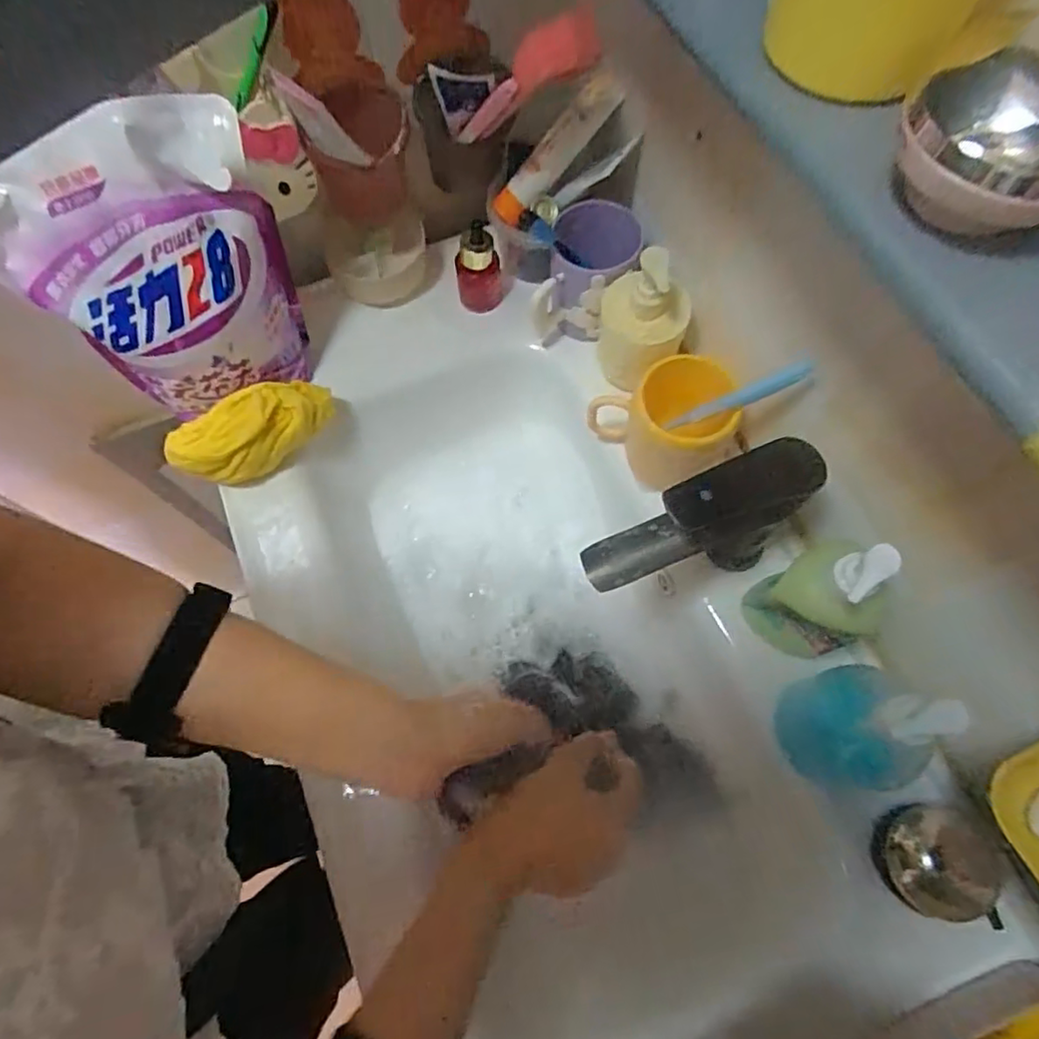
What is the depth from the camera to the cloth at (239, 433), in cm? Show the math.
Edges: (185, 473), (326, 388)
Physical size across the view ≈ 15.1 cm
Apparent size = √((326 − 185)² + (473 − 388)²) = 165 px
Focal length ≈ 620 px
Depth = focal length × physical size / apparent size = 620 × 15.1 / 165 = 56.7 cm
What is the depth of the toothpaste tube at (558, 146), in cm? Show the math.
Edges: (615, 76), (498, 220)
Physical size across the view ≈ 17.7 cm
Apparent size = √((615 − 498)² + (220 − 76)²) = 186 px
Depth = focal length × physical size / apparent size = 620 × 17.7 / 186 = 59.0 cm
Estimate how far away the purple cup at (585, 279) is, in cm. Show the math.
Edges: (590, 199), (545, 346)
Physical size across the view ≈ 15.2 cm
Apparent size = √((590 − 545)² + (346 − 199)²) = 154 px
Depth = focal length × physical size / apparent size = 620 × 15.2 / 154 = 61.2 cm
